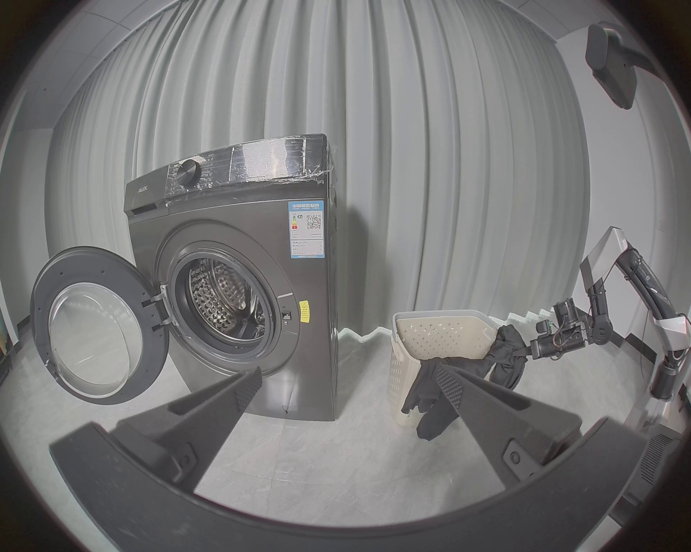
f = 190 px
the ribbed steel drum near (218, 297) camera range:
24.6 inches
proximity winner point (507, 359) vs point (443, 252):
point (507, 359)
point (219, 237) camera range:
14.4 inches
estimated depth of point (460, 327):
26.8 inches
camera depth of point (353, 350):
38.7 inches
